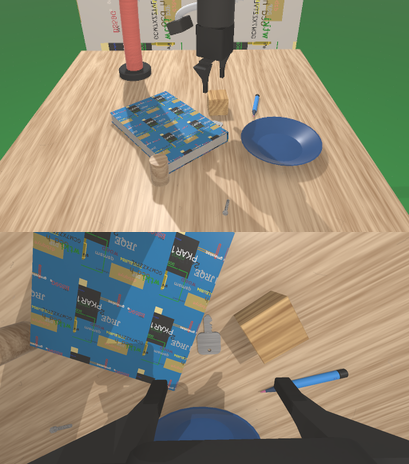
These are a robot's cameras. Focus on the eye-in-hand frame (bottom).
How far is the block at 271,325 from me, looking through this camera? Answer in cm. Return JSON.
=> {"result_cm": 16.1}
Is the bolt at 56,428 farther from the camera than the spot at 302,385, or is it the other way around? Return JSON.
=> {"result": "bolt at 56,428"}
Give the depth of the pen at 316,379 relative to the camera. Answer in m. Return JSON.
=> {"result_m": 0.220}
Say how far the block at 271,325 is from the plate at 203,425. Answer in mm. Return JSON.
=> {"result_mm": 165}
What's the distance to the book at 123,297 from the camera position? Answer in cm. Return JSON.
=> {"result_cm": 17.2}
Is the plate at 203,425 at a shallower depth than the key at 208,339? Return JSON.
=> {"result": false}
